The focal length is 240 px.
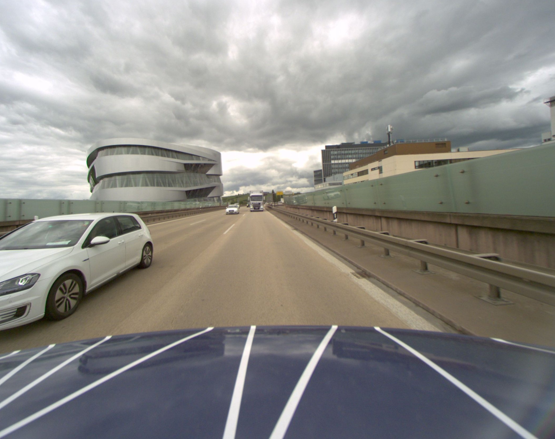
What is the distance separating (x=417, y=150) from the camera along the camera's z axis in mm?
72108

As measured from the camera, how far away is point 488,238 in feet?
15.4

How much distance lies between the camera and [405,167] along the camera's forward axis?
229 ft

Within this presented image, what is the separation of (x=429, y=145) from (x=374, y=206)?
77514mm

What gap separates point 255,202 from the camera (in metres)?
43.1

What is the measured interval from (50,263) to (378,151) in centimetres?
8860

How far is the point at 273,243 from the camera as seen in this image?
1002cm

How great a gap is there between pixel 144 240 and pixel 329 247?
5778 millimetres

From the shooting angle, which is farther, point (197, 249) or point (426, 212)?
point (197, 249)

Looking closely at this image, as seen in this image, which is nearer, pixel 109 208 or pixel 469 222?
pixel 469 222

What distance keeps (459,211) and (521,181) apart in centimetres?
128

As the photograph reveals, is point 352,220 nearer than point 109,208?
Yes

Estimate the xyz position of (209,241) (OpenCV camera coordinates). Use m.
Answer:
(-3.12, 0.98, 10.64)

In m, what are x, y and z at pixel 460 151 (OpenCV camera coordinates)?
(50.10, -19.09, 71.58)

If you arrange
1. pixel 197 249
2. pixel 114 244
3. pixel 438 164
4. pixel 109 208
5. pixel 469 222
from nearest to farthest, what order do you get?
pixel 114 244, pixel 469 222, pixel 197 249, pixel 109 208, pixel 438 164

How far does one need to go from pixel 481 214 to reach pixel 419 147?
260ft

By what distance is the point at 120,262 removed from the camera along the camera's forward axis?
4.58 meters

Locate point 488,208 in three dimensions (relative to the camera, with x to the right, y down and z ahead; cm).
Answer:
(367, -21, 465)

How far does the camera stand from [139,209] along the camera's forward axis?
21596 millimetres

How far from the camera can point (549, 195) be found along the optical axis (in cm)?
375

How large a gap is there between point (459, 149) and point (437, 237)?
88814 mm

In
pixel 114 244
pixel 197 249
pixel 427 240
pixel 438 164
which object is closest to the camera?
pixel 114 244

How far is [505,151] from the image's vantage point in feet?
240
